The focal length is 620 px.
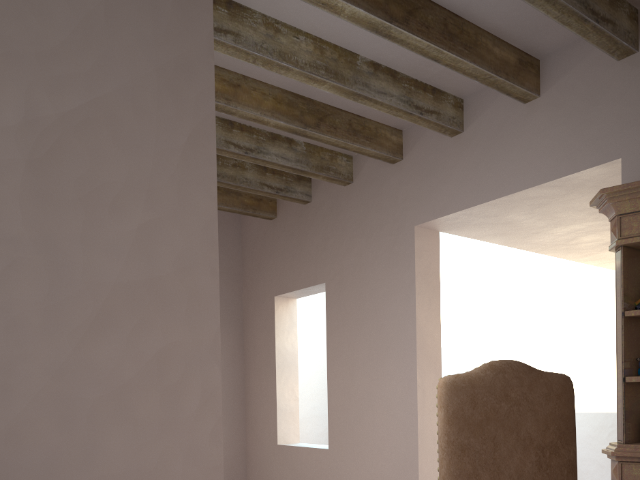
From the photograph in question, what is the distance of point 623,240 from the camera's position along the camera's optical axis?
2.67 metres

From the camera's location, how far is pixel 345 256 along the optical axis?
480 centimetres

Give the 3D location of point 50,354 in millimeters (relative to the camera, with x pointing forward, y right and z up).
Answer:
(696, -301, -125)

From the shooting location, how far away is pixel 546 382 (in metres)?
2.08

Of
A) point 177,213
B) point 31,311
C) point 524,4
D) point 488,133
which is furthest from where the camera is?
point 488,133

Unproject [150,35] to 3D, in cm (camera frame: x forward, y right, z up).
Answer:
(86, -21, 24)

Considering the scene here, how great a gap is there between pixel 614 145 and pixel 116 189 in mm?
2933

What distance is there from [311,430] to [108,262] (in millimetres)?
8431

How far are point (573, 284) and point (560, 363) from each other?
2.69 feet

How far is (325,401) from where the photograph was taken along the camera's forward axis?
9011 mm

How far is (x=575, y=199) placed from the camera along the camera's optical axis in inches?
146

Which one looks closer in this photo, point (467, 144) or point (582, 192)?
point (582, 192)

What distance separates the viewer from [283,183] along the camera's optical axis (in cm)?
515

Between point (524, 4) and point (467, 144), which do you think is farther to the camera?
point (467, 144)

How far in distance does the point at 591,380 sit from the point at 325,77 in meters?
4.32

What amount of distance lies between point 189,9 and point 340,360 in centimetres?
397

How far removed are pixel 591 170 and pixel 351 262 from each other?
75.6 inches

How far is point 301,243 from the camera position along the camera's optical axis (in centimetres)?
532

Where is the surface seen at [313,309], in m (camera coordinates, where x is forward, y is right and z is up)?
(9.24, -0.10, -1.01)

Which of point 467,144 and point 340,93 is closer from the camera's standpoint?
point 340,93

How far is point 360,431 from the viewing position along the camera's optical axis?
172 inches

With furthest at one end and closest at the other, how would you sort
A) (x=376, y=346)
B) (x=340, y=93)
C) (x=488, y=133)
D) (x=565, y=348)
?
(x=565, y=348), (x=376, y=346), (x=488, y=133), (x=340, y=93)

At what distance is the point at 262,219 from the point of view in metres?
5.90
